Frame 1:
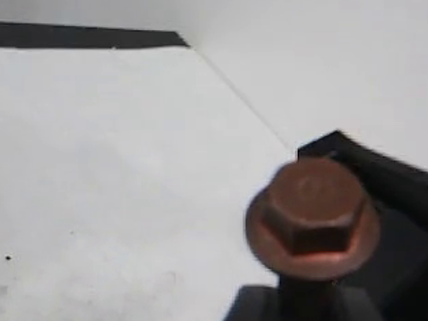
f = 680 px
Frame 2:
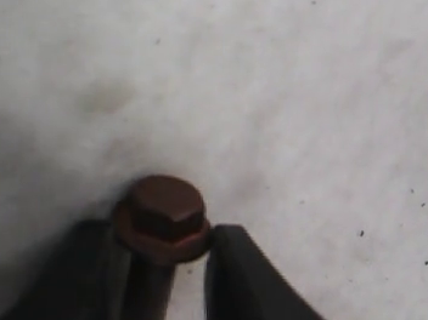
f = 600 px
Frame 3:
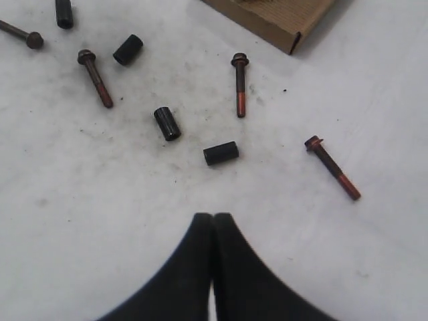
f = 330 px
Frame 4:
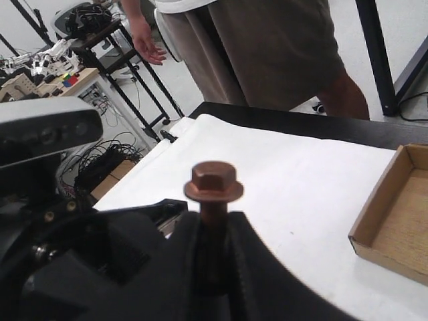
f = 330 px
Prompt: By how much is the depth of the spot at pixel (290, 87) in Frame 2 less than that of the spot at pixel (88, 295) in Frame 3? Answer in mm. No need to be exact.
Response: 169 millimetres.

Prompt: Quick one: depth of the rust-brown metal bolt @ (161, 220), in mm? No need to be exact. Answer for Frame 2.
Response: 106 millimetres.

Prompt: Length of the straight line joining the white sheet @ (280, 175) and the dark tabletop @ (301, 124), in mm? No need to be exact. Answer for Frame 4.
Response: 125 millimetres.

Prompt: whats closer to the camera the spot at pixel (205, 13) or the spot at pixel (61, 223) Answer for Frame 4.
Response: The spot at pixel (61, 223).

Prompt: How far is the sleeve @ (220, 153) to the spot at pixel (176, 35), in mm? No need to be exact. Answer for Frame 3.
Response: 163 millimetres.

